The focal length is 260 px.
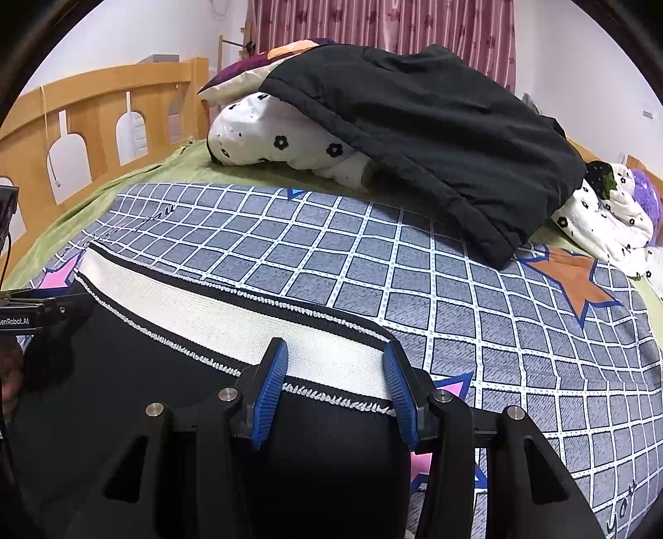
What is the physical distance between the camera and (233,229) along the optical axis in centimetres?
29.4

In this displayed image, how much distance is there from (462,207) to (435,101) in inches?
6.06

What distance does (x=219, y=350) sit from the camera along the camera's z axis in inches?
4.47

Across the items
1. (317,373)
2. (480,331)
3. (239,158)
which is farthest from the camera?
(239,158)

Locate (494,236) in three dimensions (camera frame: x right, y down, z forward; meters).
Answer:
(0.178, -0.052, 0.245)

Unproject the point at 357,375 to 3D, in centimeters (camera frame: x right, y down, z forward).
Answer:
(1.0, 4.2, 11.1)

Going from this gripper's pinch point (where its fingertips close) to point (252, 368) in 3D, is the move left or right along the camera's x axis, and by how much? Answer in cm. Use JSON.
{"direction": "left", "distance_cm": 3.3}

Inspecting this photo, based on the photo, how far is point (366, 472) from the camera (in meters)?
0.083

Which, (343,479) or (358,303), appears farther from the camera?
(358,303)

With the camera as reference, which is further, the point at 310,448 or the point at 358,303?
the point at 358,303

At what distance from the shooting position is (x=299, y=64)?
30.5 centimetres

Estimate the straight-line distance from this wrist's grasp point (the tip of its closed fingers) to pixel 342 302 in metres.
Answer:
0.084

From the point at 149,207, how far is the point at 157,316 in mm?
350

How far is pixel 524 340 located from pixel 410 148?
24.6cm

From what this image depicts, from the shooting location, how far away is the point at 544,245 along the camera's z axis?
0.298 m

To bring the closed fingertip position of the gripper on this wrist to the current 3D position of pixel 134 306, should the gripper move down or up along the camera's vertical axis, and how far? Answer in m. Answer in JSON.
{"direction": "up", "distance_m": 0.022}

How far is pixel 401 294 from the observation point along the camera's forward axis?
221 mm

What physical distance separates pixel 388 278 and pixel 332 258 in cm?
6.0

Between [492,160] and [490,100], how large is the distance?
4.17 inches

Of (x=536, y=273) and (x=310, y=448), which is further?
(x=536, y=273)

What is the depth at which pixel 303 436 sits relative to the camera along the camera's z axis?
93 mm

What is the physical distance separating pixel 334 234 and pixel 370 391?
0.214m

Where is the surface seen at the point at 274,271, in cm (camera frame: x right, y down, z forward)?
(-5.8, -1.1, 24.0)

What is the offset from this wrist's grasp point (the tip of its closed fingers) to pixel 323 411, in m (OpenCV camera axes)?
(-0.007, 0.019, -0.028)

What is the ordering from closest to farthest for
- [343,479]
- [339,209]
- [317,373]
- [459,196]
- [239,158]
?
[343,479], [317,373], [459,196], [339,209], [239,158]

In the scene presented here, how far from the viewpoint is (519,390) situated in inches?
5.76

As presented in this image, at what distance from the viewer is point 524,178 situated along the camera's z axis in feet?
0.770
